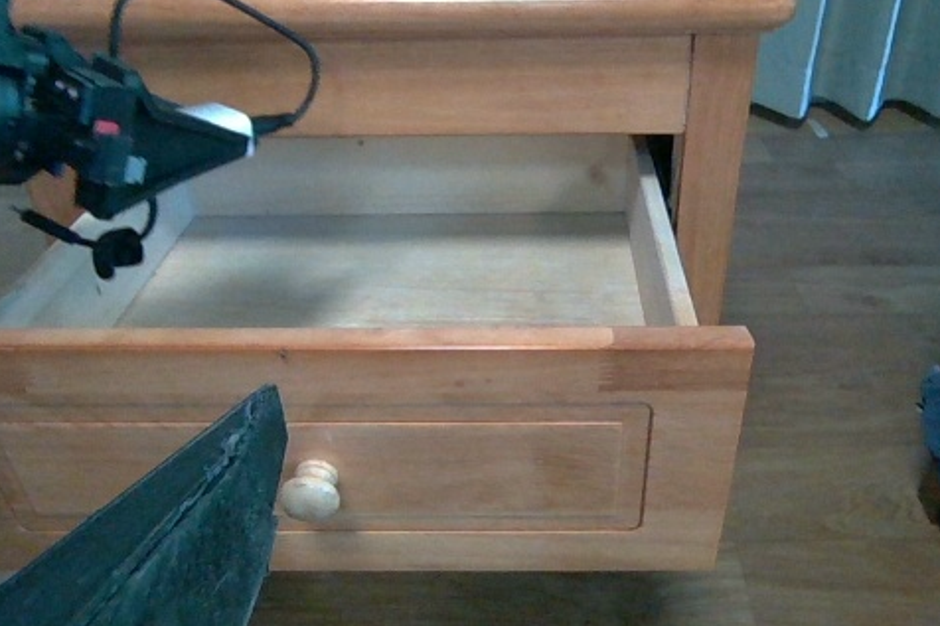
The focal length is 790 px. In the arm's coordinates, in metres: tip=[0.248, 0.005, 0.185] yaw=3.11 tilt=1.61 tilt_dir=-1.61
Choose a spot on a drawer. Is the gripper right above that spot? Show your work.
Drawer: pixel (463, 309)
Where the gripper would land: below the image
Gap right in the image ≈ -0.056 m
Gap up in the image ≈ 0.341 m
Image right, in the arm's axes = (cos(yaw), sin(yaw)) = (cos(3.11), sin(3.11)) = (-1.000, 0.032)
Image up, in the arm's axes = (-sin(yaw), cos(yaw)) = (-0.032, -1.000)
Move = gap right × image right + gap up × image up = -0.056 × (-1.000, 0.032) + 0.341 × (-0.032, -1.000) = (0.045, -0.343) m
Goal = tip + move = (0.248, 0.005) + (0.045, -0.343) = (0.293, -0.338) m
Distance to move = √(0.045² + (-0.343)²) = 0.346 m
Lined up (within 0.02 m)? 0.346 ≥ 0.02, so no
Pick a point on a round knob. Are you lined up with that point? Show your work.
Round knob: pixel (311, 496)
Where the gripper would land: below the image
Gap right in the image ≈ -0.105 m
Gap up in the image ≈ 0.160 m
Image right, in the arm's axes = (cos(yaw), sin(yaw)) = (cos(3.11), sin(3.11)) = (-1.000, 0.032)
Image up, in the arm's axes = (-sin(yaw), cos(yaw)) = (-0.032, -1.000)
Move = gap right × image right + gap up × image up = -0.105 × (-1.000, 0.032) + 0.160 × (-0.032, -1.000) = (0.100, -0.163) m
Goal = tip + move = (0.248, 0.005) + (0.100, -0.163) = (0.348, -0.158) m
Distance to move = √(0.100² + (-0.163)²) = 0.191 m
Lined up (within 0.02 m)? 0.191 ≥ 0.02, so no
